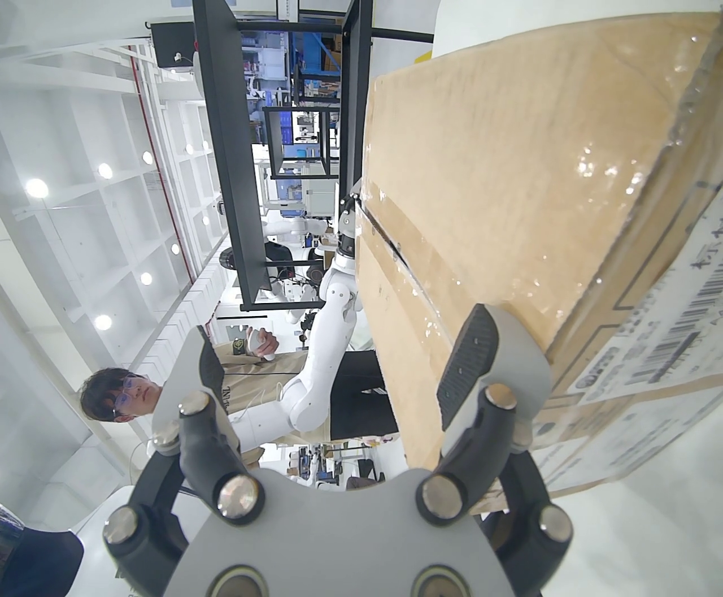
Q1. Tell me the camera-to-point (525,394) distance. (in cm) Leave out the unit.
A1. 7.6

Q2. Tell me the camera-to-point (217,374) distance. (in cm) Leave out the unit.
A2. 9.7

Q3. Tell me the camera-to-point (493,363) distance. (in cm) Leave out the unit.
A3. 7.8

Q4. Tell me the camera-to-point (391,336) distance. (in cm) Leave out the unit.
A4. 23.7

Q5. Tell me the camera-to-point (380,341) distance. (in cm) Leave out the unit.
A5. 27.4

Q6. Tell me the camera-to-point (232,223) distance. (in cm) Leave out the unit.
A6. 68.4

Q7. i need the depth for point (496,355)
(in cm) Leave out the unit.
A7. 7.9

